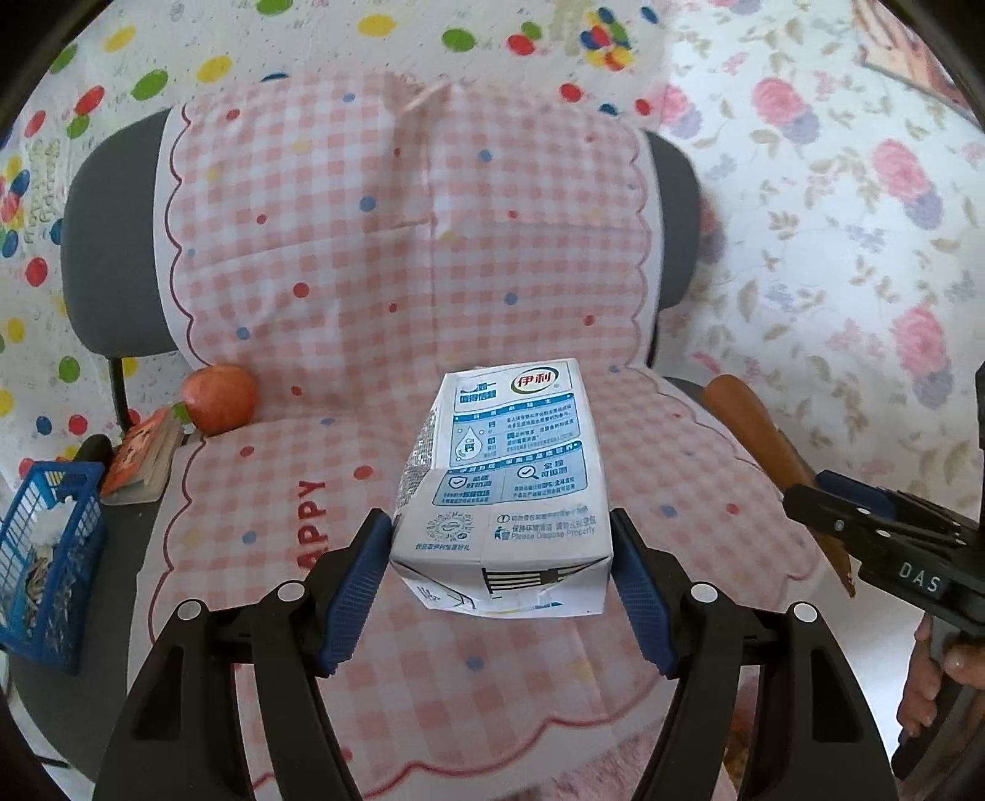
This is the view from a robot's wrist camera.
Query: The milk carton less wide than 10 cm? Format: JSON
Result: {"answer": true}
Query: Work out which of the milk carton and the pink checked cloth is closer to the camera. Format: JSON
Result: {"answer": "milk carton"}
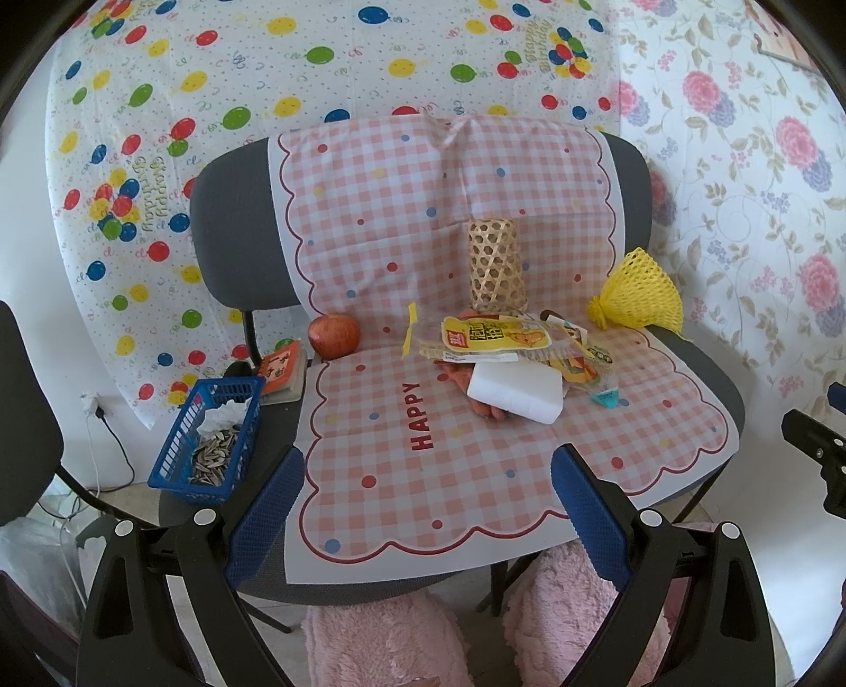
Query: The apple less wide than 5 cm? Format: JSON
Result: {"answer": false}
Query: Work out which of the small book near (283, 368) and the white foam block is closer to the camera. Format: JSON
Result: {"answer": "white foam block"}
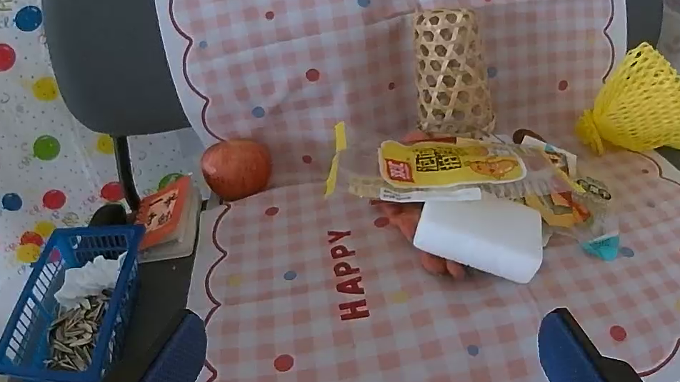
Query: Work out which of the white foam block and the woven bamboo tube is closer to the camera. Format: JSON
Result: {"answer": "white foam block"}
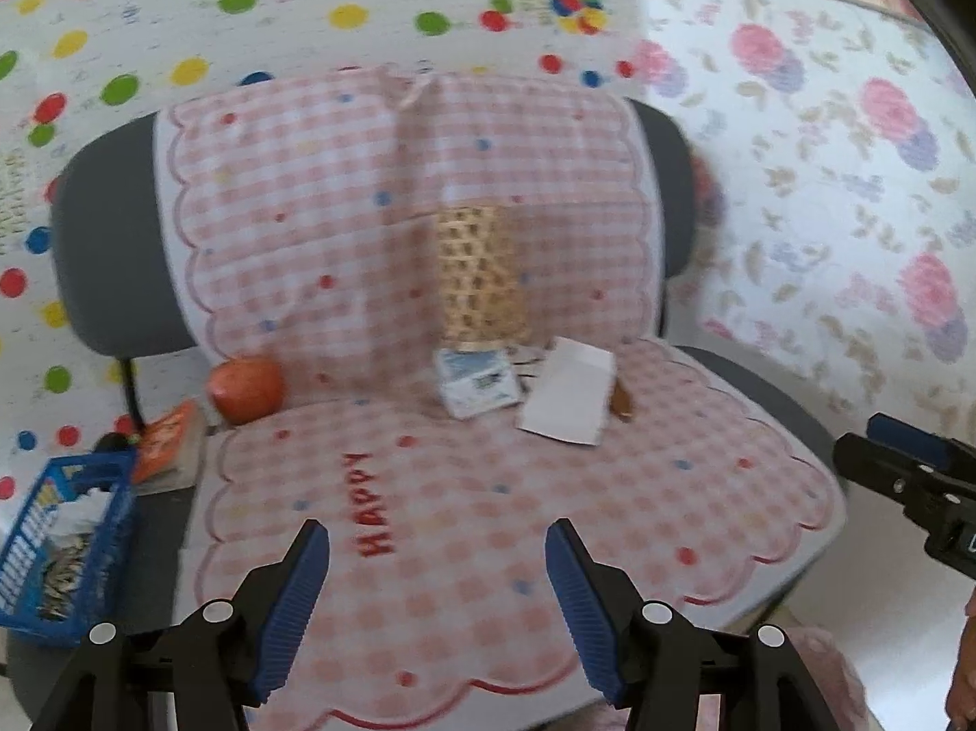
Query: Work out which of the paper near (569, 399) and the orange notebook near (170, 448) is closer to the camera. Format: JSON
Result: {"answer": "orange notebook"}
